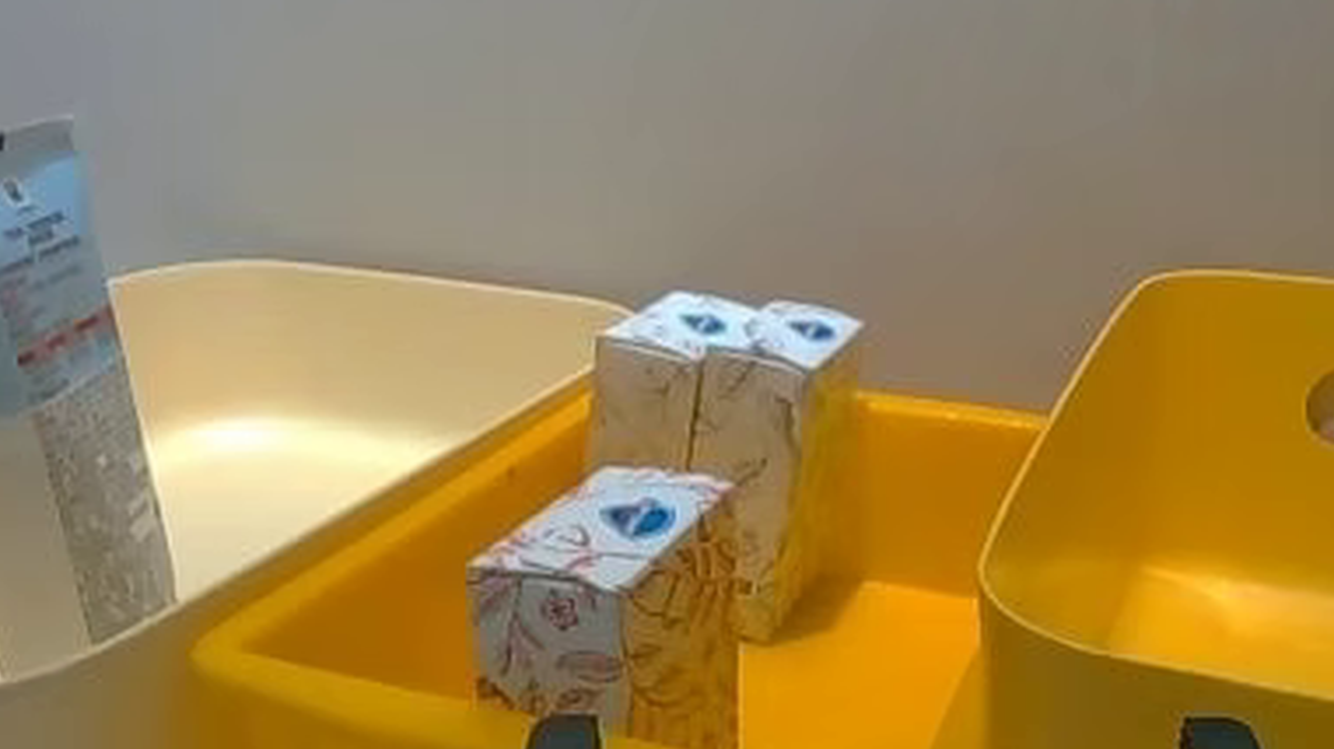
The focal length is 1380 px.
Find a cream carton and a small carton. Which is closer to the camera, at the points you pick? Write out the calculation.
Cream carton: at (649, 355), depth ≈ 42.7 cm
Small carton: at (603, 600), depth ≈ 27.6 cm
Depths: 27.6 < 42.7
Closer: small carton
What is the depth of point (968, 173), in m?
0.503
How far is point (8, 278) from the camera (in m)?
0.330
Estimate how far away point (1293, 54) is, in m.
0.450
